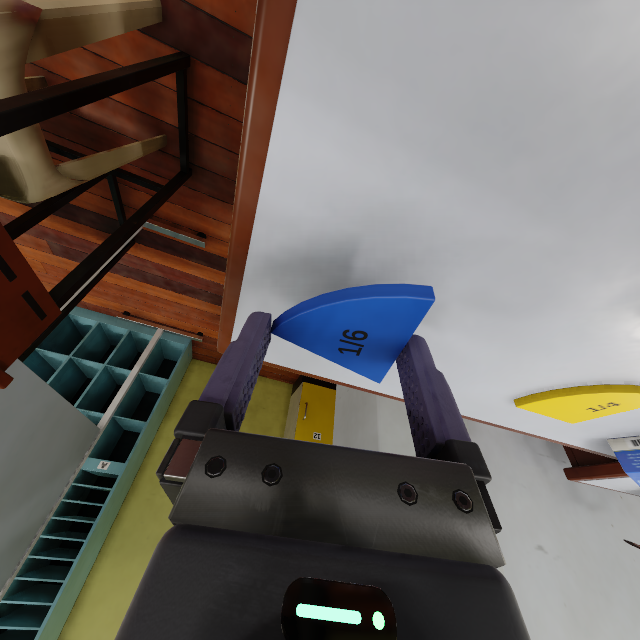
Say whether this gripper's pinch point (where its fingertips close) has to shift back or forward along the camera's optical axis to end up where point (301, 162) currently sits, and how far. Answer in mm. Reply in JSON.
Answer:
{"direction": "back", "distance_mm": 24}

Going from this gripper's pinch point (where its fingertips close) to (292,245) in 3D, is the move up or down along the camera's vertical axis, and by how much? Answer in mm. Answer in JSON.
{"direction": "up", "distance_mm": 48}

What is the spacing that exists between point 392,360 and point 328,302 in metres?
0.051

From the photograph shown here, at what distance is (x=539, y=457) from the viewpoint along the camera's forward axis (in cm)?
66.2

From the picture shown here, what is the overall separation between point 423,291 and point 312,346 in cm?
5.8

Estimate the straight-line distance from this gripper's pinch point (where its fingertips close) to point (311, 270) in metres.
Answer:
0.044

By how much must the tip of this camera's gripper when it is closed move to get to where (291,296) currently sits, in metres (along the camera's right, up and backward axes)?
(-0.027, 0.023, -0.038)

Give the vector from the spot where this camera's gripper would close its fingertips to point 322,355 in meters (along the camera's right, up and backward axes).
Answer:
(-0.007, -0.011, -0.004)

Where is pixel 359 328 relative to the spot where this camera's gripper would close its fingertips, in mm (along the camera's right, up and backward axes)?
(9, 4, 17)

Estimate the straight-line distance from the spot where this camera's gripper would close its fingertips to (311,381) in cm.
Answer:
175.0

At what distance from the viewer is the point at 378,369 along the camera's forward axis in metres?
0.140

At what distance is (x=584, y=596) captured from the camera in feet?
1.642

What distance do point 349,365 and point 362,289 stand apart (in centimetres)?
5.2

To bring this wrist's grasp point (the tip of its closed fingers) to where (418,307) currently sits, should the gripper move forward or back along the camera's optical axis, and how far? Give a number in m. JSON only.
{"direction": "back", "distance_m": 0.031}

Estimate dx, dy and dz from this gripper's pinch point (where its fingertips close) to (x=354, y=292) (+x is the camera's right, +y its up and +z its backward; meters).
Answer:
(0.006, 0.019, 0.028)

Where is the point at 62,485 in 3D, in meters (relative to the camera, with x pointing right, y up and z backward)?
(-1.005, -0.646, -1.003)

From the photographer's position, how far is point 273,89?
0.090 meters

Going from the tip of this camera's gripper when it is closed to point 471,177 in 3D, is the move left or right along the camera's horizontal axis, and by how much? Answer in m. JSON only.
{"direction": "right", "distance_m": 0.053}

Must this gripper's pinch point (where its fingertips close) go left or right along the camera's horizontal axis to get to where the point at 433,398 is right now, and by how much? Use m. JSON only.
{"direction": "right", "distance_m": 0.034}

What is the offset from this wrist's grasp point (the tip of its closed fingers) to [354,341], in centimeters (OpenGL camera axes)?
(0.8, -0.2, 0.8)
